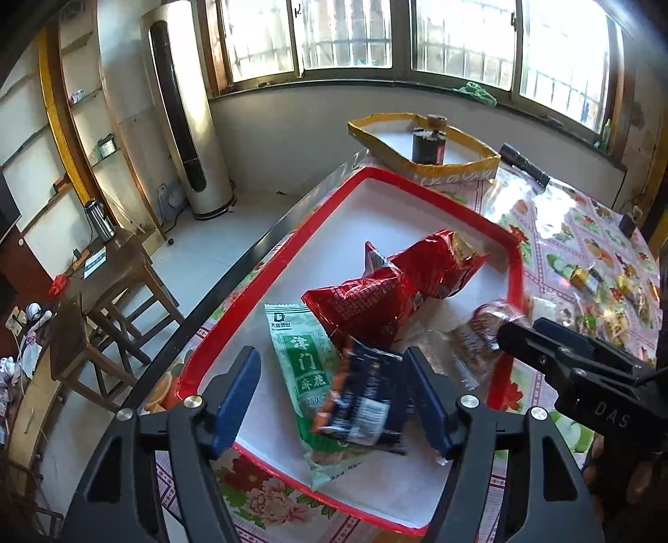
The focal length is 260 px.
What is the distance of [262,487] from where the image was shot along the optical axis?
5.19 inches

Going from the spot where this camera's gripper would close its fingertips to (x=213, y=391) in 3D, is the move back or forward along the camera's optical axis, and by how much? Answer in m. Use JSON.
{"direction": "back", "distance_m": 0.051}

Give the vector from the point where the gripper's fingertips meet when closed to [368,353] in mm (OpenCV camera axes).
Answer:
(23, 9, 22)

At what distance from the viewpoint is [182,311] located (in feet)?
4.00

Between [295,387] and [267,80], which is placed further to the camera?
[267,80]

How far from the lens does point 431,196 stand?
0.26m

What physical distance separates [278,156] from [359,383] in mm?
1788

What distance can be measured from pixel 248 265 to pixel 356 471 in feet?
0.81

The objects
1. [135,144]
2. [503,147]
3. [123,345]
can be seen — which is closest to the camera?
[503,147]

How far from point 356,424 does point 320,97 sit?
5.117 feet

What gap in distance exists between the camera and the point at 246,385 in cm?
9.4

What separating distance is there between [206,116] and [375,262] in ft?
5.89

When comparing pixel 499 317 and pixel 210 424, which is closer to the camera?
pixel 210 424

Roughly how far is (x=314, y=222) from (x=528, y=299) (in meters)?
0.26

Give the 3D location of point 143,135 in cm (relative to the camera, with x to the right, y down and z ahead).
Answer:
(-135.8, -106.7, 126.2)

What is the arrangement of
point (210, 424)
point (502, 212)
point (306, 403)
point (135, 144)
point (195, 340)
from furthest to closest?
point (135, 144)
point (502, 212)
point (195, 340)
point (306, 403)
point (210, 424)

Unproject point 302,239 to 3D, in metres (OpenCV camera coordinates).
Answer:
(-0.025, -0.038, 0.222)

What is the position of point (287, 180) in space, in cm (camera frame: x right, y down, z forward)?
(-31.4, -74.0, 174.8)

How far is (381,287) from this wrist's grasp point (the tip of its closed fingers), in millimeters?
52

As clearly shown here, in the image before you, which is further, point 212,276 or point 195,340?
point 212,276

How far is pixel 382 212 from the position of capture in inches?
10.61

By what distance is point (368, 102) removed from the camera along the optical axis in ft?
3.68

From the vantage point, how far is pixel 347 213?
26.0 cm

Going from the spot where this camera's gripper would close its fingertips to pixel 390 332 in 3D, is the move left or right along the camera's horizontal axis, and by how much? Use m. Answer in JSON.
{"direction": "right", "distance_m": 0.038}

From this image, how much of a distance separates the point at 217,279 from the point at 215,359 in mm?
1321

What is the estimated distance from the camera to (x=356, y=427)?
127 mm

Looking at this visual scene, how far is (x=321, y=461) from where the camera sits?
122 millimetres
